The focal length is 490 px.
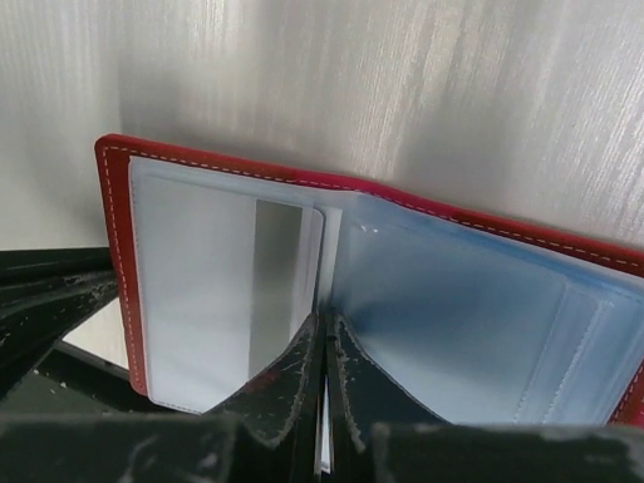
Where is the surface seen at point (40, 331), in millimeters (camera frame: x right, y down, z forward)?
(-89, 29, 157)

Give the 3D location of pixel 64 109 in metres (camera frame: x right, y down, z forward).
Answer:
(-0.083, -0.042, 0.161)

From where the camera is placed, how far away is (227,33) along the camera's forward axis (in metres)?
0.130

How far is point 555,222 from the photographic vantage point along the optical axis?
116 millimetres

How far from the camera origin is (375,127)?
12.4 centimetres

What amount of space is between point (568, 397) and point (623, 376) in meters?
0.014

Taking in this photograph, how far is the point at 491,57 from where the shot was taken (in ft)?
0.356

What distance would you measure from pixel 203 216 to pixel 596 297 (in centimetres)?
10.4

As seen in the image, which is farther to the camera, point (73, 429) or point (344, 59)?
point (344, 59)

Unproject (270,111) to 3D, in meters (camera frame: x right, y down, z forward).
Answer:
(-0.014, -0.035, 0.134)

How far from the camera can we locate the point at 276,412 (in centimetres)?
7.6

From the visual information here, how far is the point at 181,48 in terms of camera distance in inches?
5.40

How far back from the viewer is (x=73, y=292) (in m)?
0.151

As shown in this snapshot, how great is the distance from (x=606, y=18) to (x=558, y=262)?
0.053 meters

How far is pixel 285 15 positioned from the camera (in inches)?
4.83

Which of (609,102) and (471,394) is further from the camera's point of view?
(471,394)

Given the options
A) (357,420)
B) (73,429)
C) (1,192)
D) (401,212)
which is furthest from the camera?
(1,192)

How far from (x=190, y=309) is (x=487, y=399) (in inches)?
3.68

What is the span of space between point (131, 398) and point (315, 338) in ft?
0.436

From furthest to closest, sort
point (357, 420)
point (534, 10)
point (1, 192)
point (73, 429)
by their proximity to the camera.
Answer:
point (1, 192), point (534, 10), point (357, 420), point (73, 429)

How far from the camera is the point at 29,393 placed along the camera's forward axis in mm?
236

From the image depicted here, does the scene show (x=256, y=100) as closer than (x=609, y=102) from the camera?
No

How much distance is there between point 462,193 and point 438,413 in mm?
65
